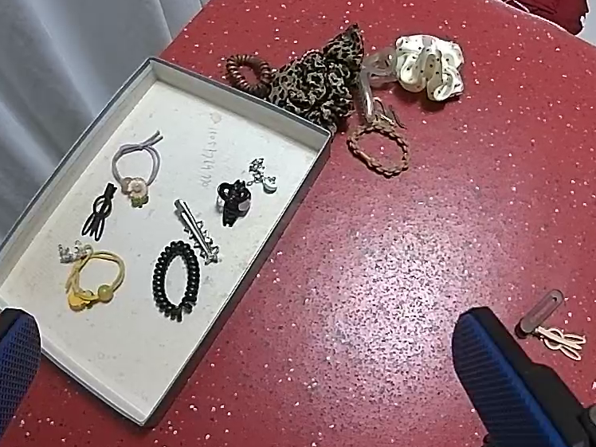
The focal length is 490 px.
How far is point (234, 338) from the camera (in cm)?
38.4
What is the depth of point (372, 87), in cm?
48.4
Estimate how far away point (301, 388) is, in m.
0.36
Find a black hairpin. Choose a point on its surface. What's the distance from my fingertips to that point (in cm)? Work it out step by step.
Where the fingertips would meet: pixel (248, 308), depth ≈ 12.9 cm
Black hairpin: pixel (99, 214), depth ≈ 44.5 cm
Forward = object depth - fingertip depth = 44.5 - 12.9 = 31.6 cm
Right of the fingertips ≈ -13.6 cm
Down from the fingertips ≈ 0.2 cm
Total distance = √(forward² + right² + down²) = √(31.6² + (-13.6)² + 0.2²) = 34.4 cm
